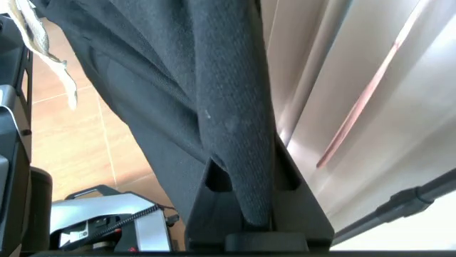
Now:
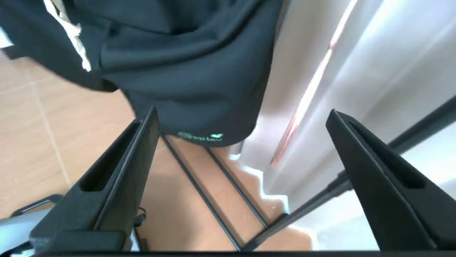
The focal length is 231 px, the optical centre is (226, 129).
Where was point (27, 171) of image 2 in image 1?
[82, 162]
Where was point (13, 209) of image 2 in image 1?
[68, 193]
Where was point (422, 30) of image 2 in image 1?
out of view
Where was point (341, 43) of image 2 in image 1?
[402, 55]
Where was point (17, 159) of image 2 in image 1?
[75, 150]
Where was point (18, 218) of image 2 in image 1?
[73, 201]
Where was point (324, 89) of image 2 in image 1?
[378, 104]
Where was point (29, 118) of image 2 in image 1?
[89, 115]
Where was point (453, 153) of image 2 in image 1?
out of view
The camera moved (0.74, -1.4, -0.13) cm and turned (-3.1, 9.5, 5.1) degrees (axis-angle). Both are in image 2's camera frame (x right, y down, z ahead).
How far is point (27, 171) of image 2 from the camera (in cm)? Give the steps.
Same point in image 1: (82, 162)
Lens distortion: small
Without the rotation = (82, 162) rotated by (3.1, -9.5, -5.1) degrees = (27, 169)
Parallax in y = 169 - 171 = -2 px, too small to triangulate
Estimated depth ≈ 107.2 cm
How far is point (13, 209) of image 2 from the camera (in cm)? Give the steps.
Same point in image 1: (68, 193)
Lens distortion: small
Without the rotation = (68, 193) rotated by (3.1, -9.5, -5.1) degrees = (14, 205)
Parallax in y = 205 - 209 = -4 px, too small to triangulate
Estimated depth ≈ 97.9 cm
